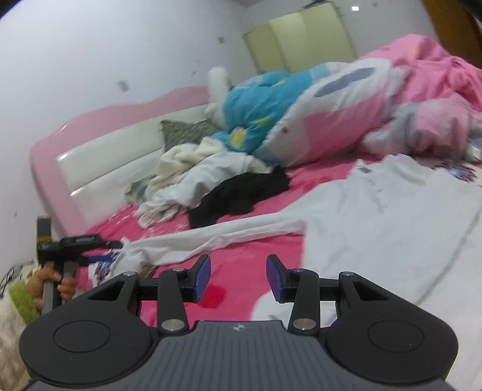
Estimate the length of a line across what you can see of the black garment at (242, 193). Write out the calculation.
True size: about 29.6 cm
Opposite edges: (188, 211), (289, 179)
Size in pixels = sqrt((289 - 188)^2 + (211 - 179)^2) = 106 px
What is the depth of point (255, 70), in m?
2.081
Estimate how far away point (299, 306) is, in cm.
6.7
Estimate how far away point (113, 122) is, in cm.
98.4
